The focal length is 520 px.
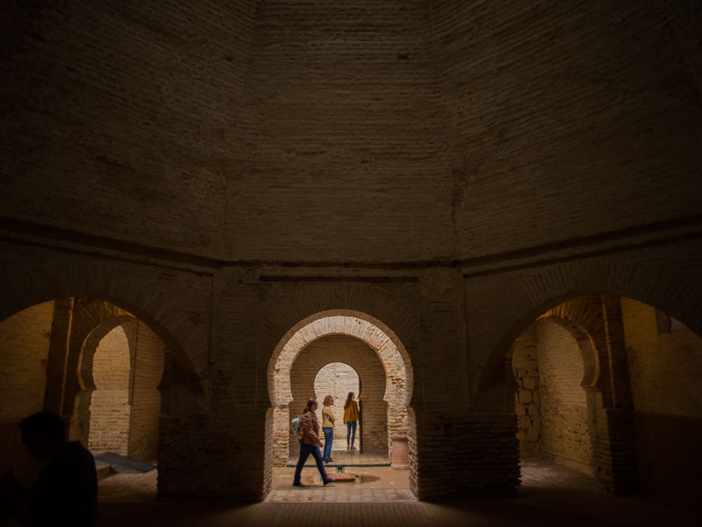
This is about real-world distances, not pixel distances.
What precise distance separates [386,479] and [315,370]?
526 centimetres

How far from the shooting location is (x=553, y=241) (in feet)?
24.5

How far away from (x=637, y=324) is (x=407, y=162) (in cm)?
465

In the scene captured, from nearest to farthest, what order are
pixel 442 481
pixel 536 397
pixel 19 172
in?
pixel 19 172 < pixel 442 481 < pixel 536 397

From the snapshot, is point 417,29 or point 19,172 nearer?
point 19,172

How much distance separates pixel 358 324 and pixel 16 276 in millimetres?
7593

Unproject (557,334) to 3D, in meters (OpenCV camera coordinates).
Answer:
(4.83, 1.66, 12.20)

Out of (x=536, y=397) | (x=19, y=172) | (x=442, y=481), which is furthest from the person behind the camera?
(x=536, y=397)

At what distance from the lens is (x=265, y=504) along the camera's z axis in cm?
765

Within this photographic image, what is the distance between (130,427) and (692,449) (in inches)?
428

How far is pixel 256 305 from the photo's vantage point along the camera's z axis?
8.27m

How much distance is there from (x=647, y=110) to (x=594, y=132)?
0.68 m

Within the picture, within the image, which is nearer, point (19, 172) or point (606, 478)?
point (19, 172)

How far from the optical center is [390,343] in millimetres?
12000

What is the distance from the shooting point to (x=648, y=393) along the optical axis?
828cm

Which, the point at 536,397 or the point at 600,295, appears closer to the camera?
the point at 600,295

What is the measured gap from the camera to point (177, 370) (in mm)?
8077

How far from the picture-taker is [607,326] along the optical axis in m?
9.01

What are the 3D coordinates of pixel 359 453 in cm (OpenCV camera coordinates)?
(23, 532, 1455)

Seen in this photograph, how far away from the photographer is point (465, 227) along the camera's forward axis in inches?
332

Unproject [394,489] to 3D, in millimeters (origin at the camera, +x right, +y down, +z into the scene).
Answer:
(723, 3800, 8739)

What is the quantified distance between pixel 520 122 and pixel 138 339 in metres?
9.65

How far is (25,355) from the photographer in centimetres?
808
